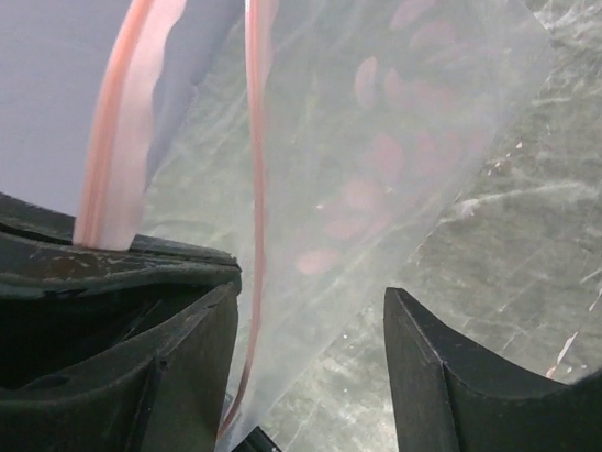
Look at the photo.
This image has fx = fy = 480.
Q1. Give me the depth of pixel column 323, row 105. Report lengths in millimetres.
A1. 488

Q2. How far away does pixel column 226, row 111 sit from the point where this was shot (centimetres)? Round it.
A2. 57

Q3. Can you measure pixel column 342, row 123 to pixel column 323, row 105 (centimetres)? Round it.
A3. 4

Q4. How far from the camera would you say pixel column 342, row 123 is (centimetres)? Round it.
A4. 47

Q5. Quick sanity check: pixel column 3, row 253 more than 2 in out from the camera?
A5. yes

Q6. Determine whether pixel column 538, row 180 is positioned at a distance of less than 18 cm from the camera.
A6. no

